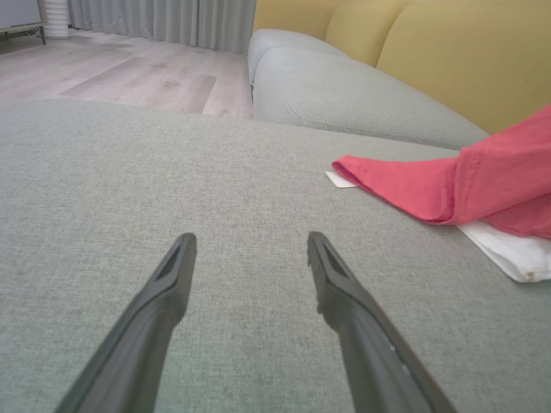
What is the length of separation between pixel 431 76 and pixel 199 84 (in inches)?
55.09

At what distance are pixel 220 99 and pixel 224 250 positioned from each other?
1708 millimetres

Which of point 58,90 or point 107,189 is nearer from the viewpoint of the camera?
point 107,189

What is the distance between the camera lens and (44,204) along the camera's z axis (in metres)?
0.18

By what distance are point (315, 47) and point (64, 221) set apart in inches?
66.50

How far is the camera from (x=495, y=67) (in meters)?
0.82

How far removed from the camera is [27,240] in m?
0.15

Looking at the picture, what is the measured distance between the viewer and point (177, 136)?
0.30 metres

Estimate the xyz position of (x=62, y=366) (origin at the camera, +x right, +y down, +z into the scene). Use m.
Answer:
(-0.095, 0.072, 0.111)

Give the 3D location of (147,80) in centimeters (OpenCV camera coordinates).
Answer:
(-83.6, -82.9, 178.5)

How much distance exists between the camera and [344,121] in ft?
2.02

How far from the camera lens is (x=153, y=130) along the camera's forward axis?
307mm

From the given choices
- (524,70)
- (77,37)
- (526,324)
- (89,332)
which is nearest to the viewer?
(89,332)

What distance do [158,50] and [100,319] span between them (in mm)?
3114

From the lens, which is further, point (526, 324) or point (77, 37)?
point (77, 37)

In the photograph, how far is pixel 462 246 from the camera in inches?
9.08

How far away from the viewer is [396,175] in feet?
0.89

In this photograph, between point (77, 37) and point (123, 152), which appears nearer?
point (123, 152)

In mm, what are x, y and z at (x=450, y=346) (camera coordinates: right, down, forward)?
(99, 79, 161)

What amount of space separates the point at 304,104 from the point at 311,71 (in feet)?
0.94

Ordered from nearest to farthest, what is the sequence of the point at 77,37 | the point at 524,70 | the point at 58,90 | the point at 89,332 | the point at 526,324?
the point at 89,332 → the point at 526,324 → the point at 524,70 → the point at 58,90 → the point at 77,37

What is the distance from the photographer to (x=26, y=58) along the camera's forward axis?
174.3 cm

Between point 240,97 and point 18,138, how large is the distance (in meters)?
1.67
